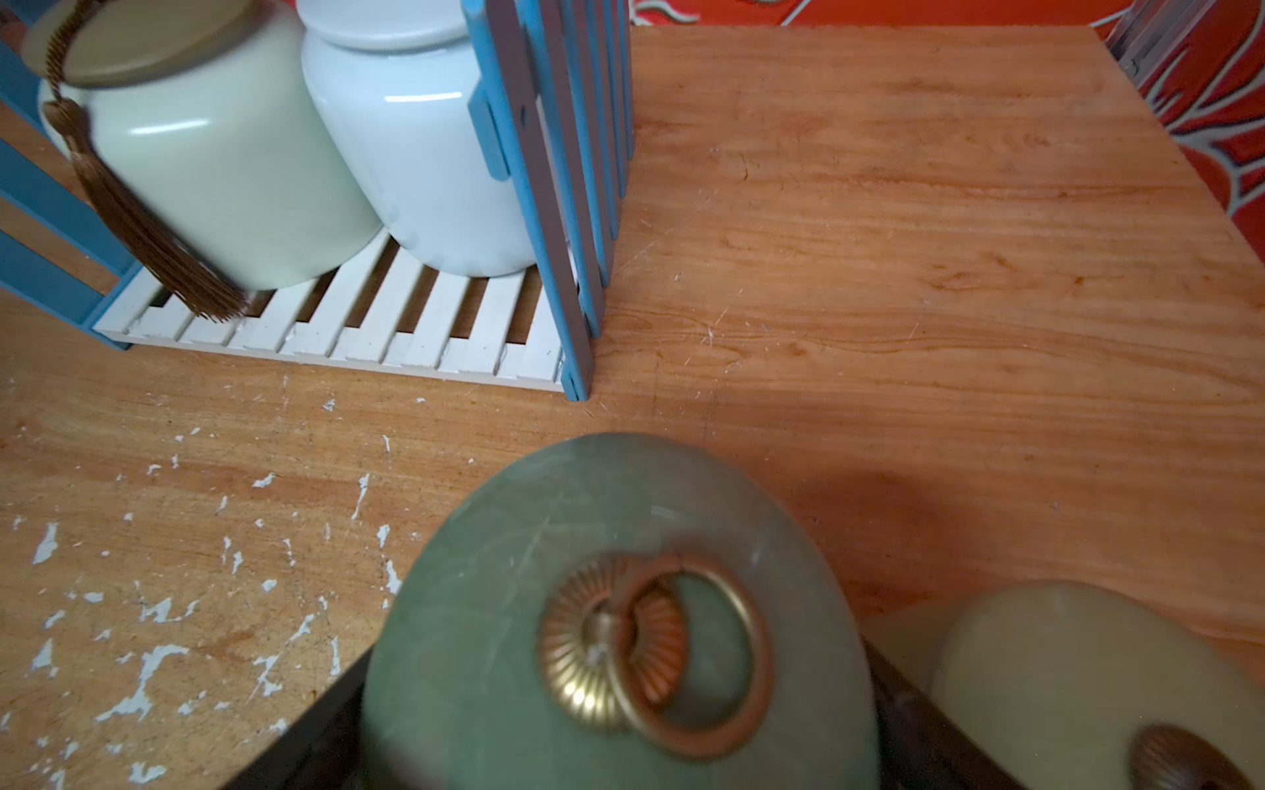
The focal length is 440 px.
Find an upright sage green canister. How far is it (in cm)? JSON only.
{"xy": [583, 548], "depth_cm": 7.0}
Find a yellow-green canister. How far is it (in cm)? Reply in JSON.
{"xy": [1067, 671], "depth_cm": 9.3}
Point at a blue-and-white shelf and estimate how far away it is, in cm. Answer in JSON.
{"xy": [419, 334], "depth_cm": 24.3}
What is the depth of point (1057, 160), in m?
0.302
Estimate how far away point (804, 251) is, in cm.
27.6
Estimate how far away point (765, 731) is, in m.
0.059
